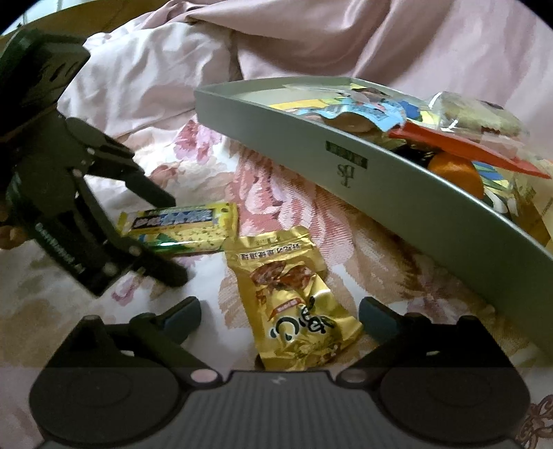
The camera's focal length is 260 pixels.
Range to the surface at (321,307)? 122 mm
Roughly how far is the surface at (252,211) from the surface at (321,307) in the actual scene? 112 mm
distance the surface at (296,333) and the surface at (202,60) 400 mm
Looking at this photo, what's the depth of the surface at (83,105)? 234 mm
What depth would a depth sensor at the camera report for the surface at (296,333)? 116 mm
Range to the surface at (266,47)? 322 mm
